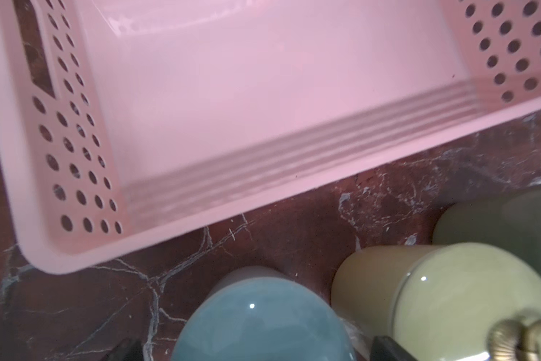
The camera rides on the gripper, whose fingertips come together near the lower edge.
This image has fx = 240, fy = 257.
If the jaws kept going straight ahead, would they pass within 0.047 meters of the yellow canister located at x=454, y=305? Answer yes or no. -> no
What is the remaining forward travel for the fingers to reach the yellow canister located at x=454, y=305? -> around 1.4 centimeters
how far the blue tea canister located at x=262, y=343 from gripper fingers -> around 1.8 centimeters
